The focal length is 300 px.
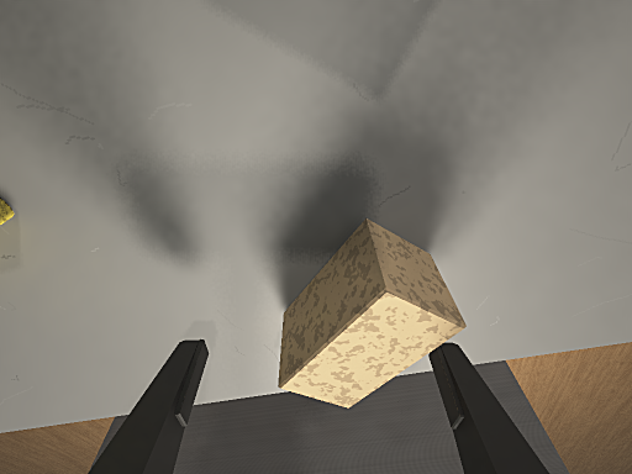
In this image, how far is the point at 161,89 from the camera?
0.086 meters

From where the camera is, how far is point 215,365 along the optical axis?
0.554 feet

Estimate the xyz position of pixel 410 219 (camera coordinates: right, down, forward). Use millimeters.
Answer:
(35, -7, 114)

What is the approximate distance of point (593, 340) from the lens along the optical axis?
16.2cm

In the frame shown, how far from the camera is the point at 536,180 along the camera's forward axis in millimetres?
105

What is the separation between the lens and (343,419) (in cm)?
44.6

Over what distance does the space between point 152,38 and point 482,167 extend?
10.4 centimetres

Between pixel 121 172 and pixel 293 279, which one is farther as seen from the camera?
pixel 293 279

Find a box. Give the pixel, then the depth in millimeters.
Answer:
[364, 319], 91 millimeters

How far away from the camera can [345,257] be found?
0.113 m

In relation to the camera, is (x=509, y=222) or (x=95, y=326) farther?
(x=95, y=326)

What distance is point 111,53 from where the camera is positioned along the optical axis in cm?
8.0

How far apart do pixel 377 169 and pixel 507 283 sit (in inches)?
3.34

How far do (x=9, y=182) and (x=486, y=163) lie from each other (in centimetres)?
15.9

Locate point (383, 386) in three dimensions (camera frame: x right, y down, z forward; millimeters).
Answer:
(103, 231, 469)

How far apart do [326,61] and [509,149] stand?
0.065 metres

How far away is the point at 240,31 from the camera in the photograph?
7.8cm

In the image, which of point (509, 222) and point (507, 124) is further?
point (509, 222)
